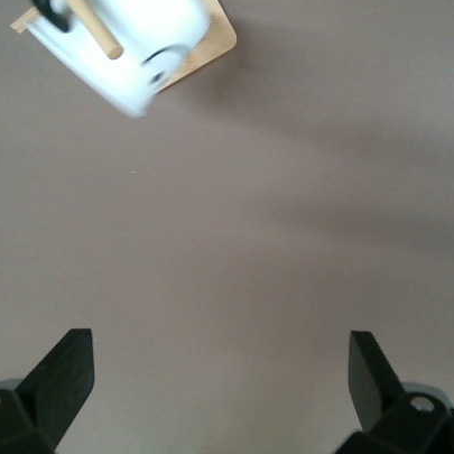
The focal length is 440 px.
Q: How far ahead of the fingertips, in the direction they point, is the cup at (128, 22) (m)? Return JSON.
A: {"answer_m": 0.118}
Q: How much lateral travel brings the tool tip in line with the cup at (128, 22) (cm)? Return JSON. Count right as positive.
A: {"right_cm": -6.5}
